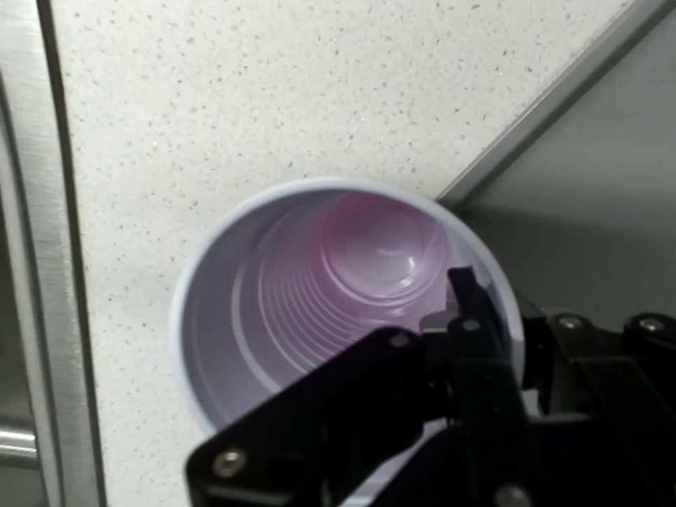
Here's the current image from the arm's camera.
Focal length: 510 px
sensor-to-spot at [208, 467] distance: 8.9 cm
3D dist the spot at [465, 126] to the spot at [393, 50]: 5.8 cm
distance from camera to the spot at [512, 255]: 31.0 cm
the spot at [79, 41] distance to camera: 30.1 cm
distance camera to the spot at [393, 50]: 28.0 cm
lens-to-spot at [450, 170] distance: 29.9 cm
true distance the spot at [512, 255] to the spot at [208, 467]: 25.8 cm
